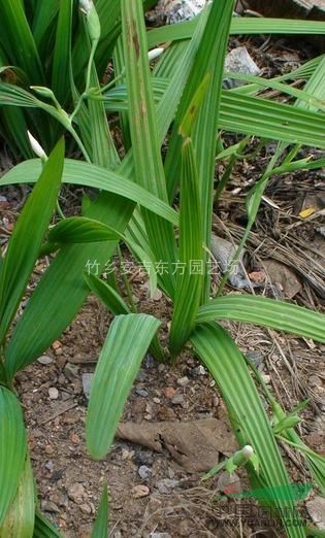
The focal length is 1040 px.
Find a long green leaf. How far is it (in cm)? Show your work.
Position in the image: (74, 260)
Endpoints: (22, 365), (201, 19)
Size in pixels = sqrt((201 - 22)**2 + (365 - 19)**2) = 390 px
Actual size ~ 36.1 cm
Distance = focal length * actual size / size in pixels = 1040 * 36.1 / 390 = 96.3 cm
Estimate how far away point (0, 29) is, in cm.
112.4
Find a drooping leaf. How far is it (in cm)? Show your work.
Position in the image: (116, 377)
Endpoints: (91, 455), (137, 314)
Size in pixels = sqrt((137 - 91)**2 + (455 - 314)**2) = 148 px
Actual size ~ 11.9 cm
Distance = focal length * actual size / size in pixels = 1040 * 11.9 / 148 = 83.6 cm
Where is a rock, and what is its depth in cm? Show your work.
Position in the image: (239, 66)
Endpoints: (229, 88), (246, 47)
Size in pixels = sqrt((246 - 229)**2 + (88 - 47)**2) = 44 px
Actual size ~ 5.7 cm
Distance = focal length * actual size / size in pixels = 1040 * 5.7 / 44 = 134.7 cm
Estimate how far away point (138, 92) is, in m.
0.97
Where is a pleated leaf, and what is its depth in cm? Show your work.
Position in the image: (189, 254)
Endpoints: (174, 355), (191, 140)
Size in pixels = sqrt((191 - 174)**2 + (355 - 140)**2) = 216 px
Actual size ~ 19.4 cm
Distance = focal length * actual size / size in pixels = 1040 * 19.4 / 216 = 93.4 cm
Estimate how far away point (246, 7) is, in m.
1.48
